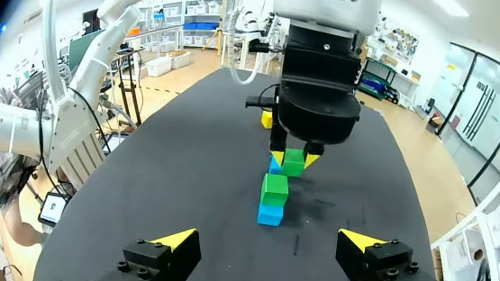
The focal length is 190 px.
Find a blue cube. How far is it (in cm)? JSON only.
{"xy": [270, 216], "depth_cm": 24.4}
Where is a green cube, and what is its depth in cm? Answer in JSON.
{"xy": [274, 187], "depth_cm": 23.4}
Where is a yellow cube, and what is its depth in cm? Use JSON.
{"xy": [266, 117], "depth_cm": 41.4}
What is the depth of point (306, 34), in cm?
13.1
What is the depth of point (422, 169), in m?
1.85
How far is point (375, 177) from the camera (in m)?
0.38
